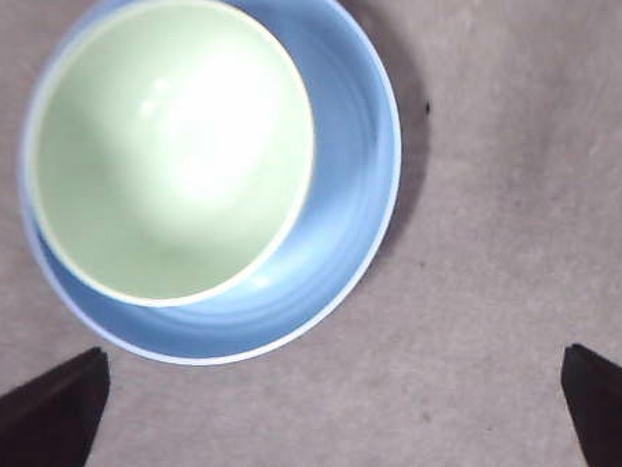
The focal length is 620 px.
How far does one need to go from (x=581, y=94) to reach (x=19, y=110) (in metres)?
0.302

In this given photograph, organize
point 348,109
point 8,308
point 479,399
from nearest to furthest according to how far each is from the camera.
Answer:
point 479,399, point 348,109, point 8,308

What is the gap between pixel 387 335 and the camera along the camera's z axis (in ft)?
0.987

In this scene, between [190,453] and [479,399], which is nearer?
[479,399]

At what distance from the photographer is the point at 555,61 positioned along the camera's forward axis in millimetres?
287

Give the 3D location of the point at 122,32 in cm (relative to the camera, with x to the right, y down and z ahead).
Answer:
(-8.7, -9.3, 28.9)

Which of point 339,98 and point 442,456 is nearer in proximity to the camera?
point 442,456

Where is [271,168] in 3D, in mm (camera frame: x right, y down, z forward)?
(-20, -33, 311)

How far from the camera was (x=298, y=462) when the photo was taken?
1.013 feet

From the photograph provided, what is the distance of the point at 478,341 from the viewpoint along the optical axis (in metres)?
0.289

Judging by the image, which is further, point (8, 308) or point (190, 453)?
point (8, 308)

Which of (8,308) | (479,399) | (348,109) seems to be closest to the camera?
(479,399)

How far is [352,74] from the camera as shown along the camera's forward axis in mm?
302

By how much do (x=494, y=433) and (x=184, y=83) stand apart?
22.8 centimetres

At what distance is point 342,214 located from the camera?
30.4cm

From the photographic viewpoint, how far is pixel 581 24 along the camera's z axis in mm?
284

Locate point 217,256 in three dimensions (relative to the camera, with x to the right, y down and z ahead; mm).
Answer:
(-44, 11, 295)

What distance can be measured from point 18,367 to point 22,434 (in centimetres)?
28.5

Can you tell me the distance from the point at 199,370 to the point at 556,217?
193 mm

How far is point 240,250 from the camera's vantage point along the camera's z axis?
0.284 m

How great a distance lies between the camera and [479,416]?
0.941ft

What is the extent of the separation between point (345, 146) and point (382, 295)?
0.077 metres

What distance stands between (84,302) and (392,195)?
0.536ft
